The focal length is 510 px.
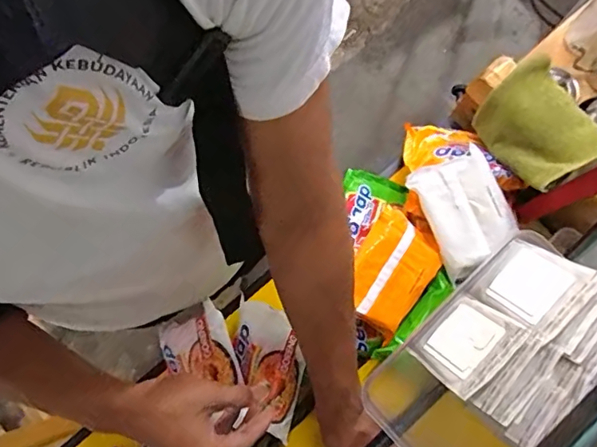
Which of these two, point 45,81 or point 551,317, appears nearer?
point 45,81

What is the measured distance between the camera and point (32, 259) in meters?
0.334

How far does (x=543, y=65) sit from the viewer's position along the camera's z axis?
1.972ft

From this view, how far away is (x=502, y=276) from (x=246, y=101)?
0.887 feet

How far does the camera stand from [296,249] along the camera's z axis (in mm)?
413

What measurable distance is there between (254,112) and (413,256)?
365 millimetres

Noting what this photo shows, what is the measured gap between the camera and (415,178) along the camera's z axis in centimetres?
62.3

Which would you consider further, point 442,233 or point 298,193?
point 442,233

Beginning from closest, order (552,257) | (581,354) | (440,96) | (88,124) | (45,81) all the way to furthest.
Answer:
(45,81) → (88,124) → (581,354) → (552,257) → (440,96)

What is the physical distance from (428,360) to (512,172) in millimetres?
307

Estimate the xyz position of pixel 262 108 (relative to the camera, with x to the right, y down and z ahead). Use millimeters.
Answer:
(-21, -69, 304)

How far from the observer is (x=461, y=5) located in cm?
182.0

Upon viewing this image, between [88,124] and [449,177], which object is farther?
[449,177]

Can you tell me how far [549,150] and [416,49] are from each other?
1.166 meters

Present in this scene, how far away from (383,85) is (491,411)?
59.69 inches

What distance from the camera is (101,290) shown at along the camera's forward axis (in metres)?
0.444

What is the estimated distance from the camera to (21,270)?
343 mm

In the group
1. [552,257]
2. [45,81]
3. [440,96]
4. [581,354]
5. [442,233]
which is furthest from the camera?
[440,96]

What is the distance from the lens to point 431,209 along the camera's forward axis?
0.622 metres

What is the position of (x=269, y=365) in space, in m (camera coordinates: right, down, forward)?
(-0.034, 0.165, 0.596)

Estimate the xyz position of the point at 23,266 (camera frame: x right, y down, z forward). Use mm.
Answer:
(-182, 28, 337)

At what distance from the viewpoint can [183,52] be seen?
0.250 metres

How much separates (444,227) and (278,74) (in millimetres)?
394
